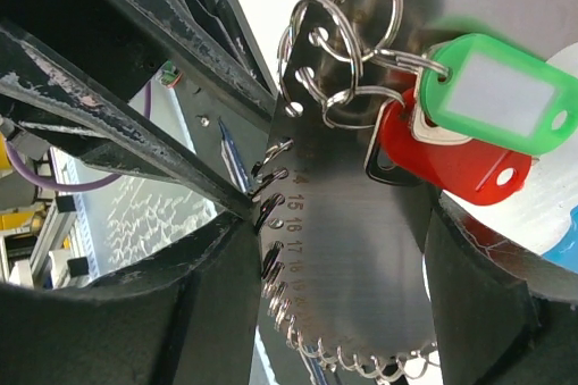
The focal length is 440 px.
Does the green tag at (x=505, y=93) have a width smaller than 1.1 cm?
a. Yes
b. No
-> b
In the image, is the green tag at (x=505, y=93) down or up with respect to the red tag at (x=467, y=170)?
a. up
b. down
-> a
